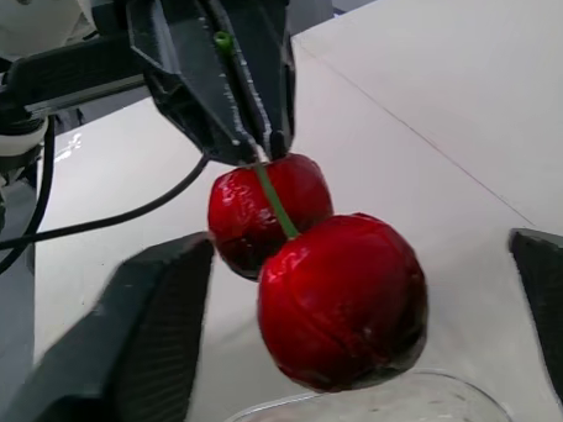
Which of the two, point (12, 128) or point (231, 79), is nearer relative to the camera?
point (231, 79)

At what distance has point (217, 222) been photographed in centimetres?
10.6

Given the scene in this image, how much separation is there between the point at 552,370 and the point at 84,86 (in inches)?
5.03

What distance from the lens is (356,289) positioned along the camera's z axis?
0.263ft

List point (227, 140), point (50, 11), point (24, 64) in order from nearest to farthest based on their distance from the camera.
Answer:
point (227, 140) < point (24, 64) < point (50, 11)

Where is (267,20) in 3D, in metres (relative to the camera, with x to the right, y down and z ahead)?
(-0.003, -0.040, 0.101)

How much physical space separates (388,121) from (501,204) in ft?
0.536

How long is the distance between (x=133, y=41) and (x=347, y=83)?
1.607ft

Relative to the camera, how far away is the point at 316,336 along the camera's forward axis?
3.12 inches

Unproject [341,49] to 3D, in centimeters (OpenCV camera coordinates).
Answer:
(8.0, -21.6, 64.1)

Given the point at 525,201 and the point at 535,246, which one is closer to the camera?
the point at 535,246

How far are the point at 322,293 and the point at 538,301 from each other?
41 millimetres

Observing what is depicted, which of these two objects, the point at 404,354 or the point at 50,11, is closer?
the point at 404,354

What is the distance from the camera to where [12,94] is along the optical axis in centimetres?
13.0

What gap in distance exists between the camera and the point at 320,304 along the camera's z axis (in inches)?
3.14

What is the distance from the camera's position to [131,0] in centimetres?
11.5

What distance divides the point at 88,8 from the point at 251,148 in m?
0.085

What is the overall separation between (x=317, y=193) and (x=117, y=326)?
0.053 metres

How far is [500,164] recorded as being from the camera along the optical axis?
0.395m

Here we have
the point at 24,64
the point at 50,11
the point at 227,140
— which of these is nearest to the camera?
the point at 227,140

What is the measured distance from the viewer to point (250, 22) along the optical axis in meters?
0.100

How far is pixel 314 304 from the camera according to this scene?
0.080 metres

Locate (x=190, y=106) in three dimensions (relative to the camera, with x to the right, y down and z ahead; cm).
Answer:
(-1.7, -2.0, 9.5)
